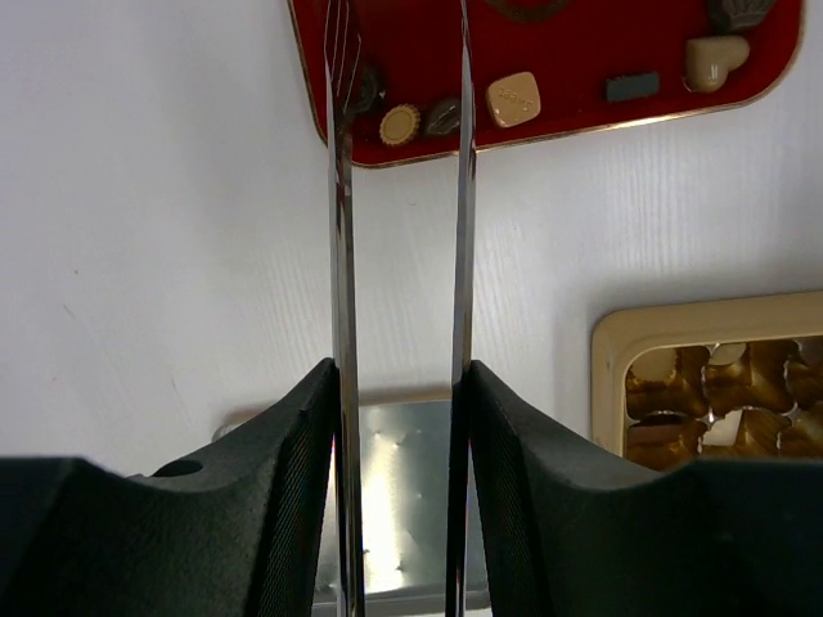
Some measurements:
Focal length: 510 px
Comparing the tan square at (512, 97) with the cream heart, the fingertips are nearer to the tan square.
